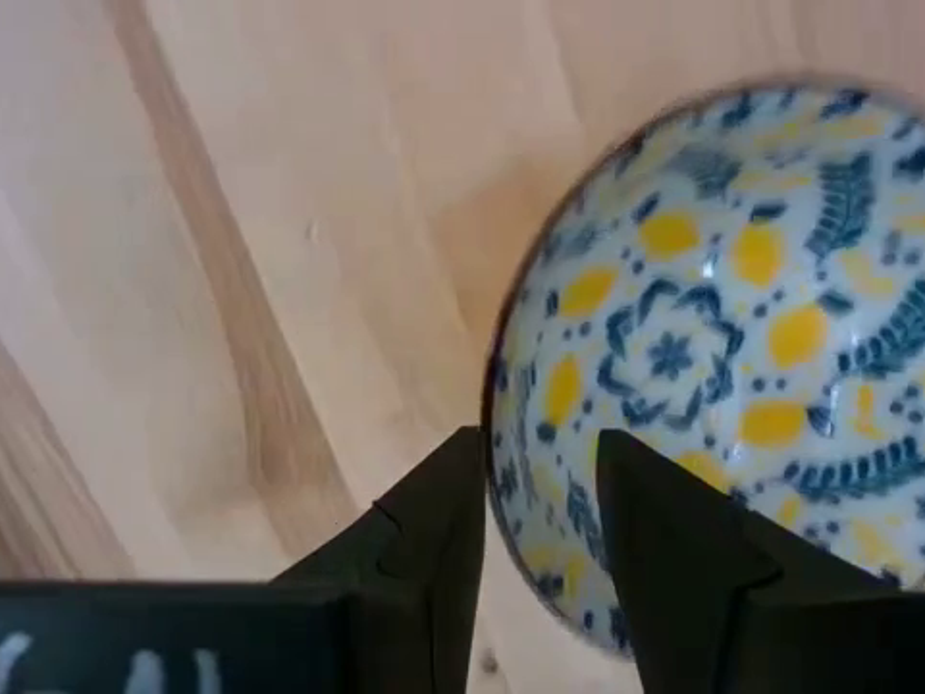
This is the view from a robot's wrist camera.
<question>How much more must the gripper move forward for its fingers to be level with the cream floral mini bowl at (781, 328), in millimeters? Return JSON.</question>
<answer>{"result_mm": 60}</answer>
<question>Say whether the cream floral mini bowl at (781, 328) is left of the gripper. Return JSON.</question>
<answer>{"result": false}</answer>
